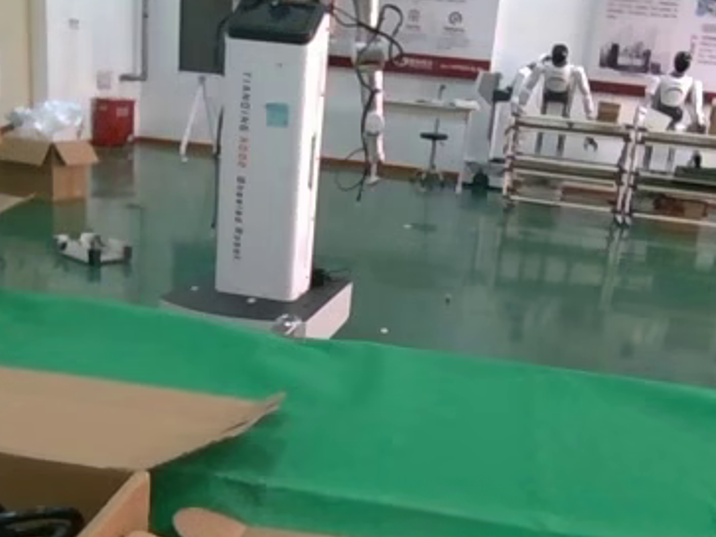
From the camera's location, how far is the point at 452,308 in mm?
3785

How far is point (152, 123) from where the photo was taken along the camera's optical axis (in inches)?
297.79

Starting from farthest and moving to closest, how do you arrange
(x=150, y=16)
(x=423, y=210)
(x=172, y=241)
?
(x=150, y=16)
(x=423, y=210)
(x=172, y=241)

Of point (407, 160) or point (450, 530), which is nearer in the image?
point (450, 530)

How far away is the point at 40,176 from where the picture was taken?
5.520 m

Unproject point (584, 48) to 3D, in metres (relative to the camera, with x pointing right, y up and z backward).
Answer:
(1.910, 1.840, -6.528)

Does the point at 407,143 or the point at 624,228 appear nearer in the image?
the point at 624,228

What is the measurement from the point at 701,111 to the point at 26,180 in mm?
5216

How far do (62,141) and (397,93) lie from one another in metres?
2.888

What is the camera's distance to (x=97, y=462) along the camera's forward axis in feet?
1.417

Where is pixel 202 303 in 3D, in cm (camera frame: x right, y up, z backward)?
(-51.1, -11.8, -257.9)

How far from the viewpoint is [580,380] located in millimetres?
733

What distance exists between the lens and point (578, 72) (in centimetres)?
638.3

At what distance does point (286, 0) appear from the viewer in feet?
8.686

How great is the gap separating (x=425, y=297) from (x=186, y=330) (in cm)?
321.0

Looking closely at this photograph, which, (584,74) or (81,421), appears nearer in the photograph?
(81,421)

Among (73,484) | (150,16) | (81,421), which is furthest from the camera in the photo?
(150,16)

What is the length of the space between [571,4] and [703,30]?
1.088 meters

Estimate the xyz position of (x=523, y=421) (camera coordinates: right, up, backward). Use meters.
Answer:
(0.139, -0.129, -0.637)

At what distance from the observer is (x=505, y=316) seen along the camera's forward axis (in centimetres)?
374.5

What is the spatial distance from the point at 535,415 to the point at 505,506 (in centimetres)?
16.0

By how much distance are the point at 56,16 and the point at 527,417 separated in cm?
696.7

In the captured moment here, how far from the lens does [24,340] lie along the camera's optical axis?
0.746 m
